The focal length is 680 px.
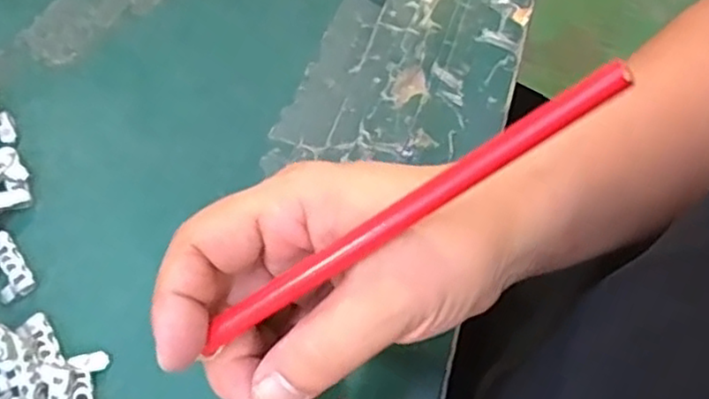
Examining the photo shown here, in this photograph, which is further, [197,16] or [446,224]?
[197,16]

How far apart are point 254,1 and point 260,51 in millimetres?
32

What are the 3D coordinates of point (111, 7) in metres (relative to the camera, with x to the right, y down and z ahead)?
(-0.123, -0.098, 0.362)

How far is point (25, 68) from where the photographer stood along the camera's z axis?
35.4cm

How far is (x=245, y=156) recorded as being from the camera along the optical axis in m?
0.324

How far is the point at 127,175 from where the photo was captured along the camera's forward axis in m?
0.326

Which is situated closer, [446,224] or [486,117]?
[446,224]

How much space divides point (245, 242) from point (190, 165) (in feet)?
0.410

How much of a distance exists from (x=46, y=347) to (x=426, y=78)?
204 mm

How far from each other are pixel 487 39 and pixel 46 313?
0.774ft

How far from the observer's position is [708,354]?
0.175m

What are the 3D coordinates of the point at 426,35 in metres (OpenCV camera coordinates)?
(0.036, -0.080, 0.334)

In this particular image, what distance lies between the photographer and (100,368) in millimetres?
293

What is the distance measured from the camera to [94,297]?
1.003 ft

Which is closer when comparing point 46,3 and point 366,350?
point 366,350

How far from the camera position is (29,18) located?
36.4cm

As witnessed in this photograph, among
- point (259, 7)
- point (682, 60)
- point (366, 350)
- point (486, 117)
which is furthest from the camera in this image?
point (259, 7)

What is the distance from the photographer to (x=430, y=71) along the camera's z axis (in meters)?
0.327

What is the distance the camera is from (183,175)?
0.324 metres

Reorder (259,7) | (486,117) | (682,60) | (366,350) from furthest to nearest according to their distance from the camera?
(259,7) → (486,117) → (682,60) → (366,350)

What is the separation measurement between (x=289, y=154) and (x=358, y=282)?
13.2 centimetres

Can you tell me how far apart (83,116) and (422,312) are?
0.711 feet

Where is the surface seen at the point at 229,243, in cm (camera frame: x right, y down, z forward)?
(-3.8, 1.3, 21.1)
